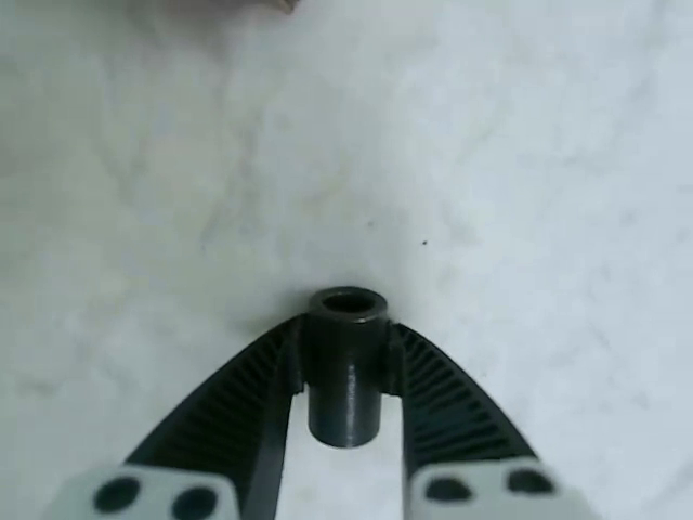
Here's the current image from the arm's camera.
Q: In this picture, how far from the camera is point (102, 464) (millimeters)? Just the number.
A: 133
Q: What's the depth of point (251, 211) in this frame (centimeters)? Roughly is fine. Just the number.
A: 11
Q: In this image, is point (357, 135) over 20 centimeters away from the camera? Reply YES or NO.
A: NO.
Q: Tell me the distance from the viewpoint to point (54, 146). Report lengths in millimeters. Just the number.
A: 106
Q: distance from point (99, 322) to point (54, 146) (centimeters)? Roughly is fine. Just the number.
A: 4
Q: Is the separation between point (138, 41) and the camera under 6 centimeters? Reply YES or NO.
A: NO.
